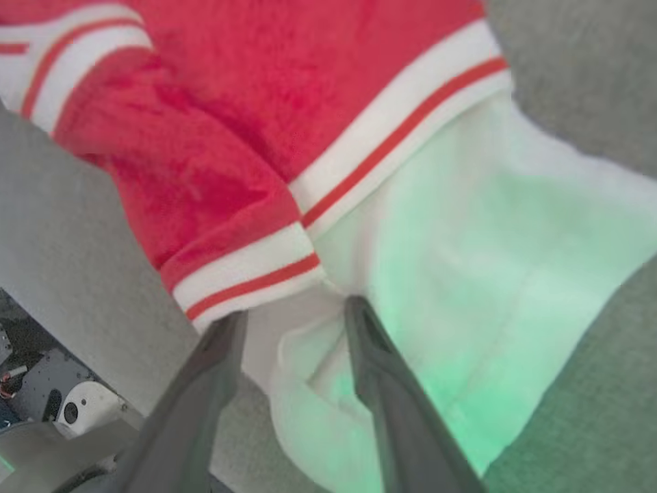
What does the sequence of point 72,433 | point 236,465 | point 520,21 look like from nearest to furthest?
point 520,21
point 236,465
point 72,433

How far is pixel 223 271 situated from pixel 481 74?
9.0cm

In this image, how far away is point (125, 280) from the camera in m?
0.139

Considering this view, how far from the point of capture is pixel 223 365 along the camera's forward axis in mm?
80

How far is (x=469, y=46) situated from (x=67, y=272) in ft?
0.588

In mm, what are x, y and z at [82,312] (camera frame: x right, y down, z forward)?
(-116, 31, 148)

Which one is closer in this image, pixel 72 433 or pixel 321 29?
pixel 321 29

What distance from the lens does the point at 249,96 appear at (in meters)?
0.105

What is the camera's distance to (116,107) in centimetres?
9.7

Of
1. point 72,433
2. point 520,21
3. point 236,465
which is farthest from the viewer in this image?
point 72,433

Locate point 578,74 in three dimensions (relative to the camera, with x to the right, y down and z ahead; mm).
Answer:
(63, -43, 90)

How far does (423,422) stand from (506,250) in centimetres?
5.3

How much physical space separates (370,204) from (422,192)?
0.015 metres

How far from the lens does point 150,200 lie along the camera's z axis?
4.18 inches

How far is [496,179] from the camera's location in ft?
0.317

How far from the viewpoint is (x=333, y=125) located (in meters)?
0.102

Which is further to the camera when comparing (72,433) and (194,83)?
(72,433)

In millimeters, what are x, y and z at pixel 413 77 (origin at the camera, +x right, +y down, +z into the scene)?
(23, -46, 95)

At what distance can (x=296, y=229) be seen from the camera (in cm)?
10.0

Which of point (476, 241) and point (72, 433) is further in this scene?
point (72, 433)

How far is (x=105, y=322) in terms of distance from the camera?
0.146 meters

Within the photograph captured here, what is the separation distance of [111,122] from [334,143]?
0.227 ft

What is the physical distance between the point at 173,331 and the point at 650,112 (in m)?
0.166
